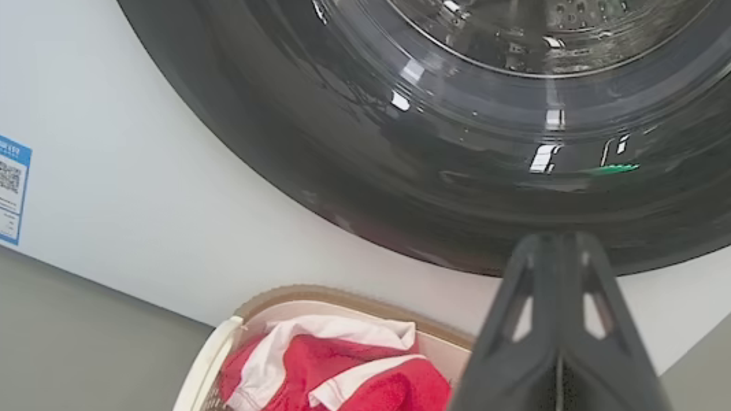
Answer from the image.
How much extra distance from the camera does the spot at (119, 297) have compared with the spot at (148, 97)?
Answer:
114 mm.
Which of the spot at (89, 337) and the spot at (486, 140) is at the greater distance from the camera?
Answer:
The spot at (89, 337).
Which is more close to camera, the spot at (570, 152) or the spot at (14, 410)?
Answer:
The spot at (570, 152).
